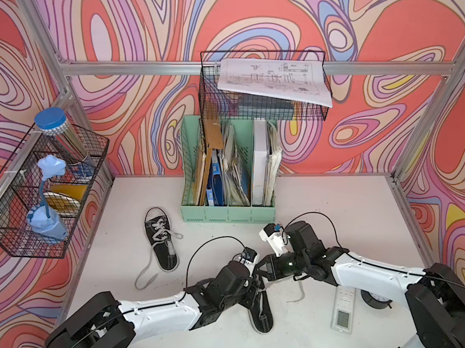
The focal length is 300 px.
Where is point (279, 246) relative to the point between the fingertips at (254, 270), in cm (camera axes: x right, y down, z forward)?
6.5, -7.7, -5.4
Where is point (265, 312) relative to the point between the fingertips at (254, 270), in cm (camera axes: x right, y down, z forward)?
3.0, 11.4, -1.7
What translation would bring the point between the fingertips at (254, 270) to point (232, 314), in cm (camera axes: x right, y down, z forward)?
-6.3, 13.1, 1.5
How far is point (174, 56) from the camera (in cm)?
90.8
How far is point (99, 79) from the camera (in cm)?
95.2
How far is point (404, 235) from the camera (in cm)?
106.1
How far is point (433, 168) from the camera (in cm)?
104.0
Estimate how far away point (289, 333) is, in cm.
84.7
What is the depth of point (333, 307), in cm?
88.4
